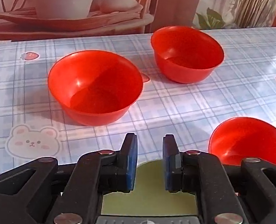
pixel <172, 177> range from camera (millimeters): 103
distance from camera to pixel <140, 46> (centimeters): 47.8
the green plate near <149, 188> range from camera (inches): 10.8
